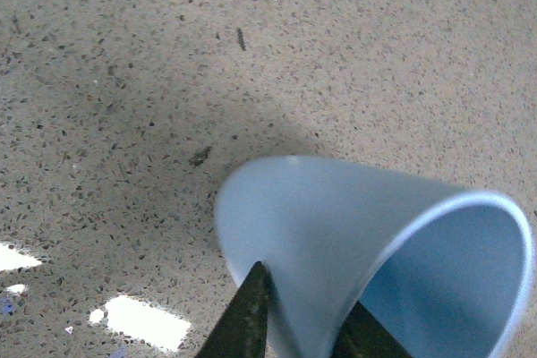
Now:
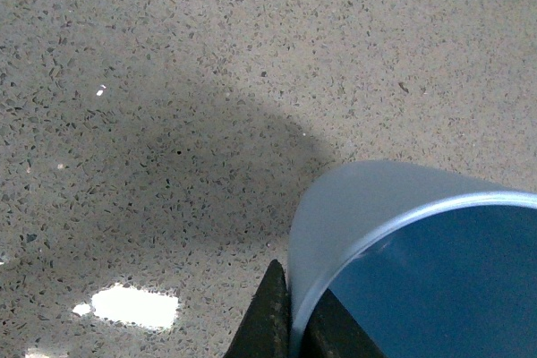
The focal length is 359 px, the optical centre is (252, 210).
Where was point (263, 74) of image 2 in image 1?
hidden
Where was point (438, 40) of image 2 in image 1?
out of view
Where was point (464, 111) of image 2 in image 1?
out of view
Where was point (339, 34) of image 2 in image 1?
[503, 175]
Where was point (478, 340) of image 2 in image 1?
out of view
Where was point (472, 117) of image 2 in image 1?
out of view
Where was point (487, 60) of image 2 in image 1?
out of view
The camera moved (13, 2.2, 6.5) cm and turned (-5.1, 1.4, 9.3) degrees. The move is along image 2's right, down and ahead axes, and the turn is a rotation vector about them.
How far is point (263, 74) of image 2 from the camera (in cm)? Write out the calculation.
In image 1: hidden, so can't triangulate
Estimated depth ≈ 19.3 cm
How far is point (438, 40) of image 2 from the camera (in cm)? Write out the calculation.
In image 1: out of view, so can't triangulate
Estimated depth ≈ 25.7 cm
